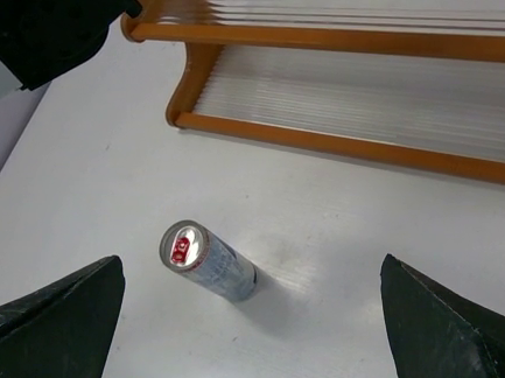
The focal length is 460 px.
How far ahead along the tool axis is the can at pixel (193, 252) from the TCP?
Something like 167 mm.
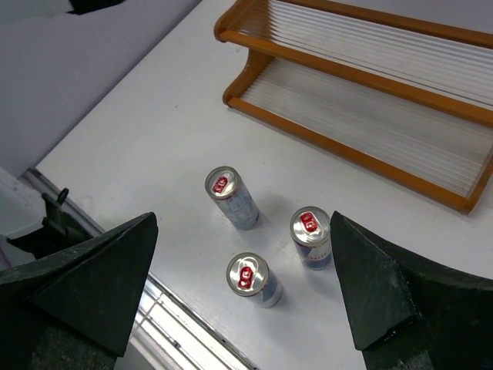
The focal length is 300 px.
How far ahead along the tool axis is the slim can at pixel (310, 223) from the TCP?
Something like 119 mm.
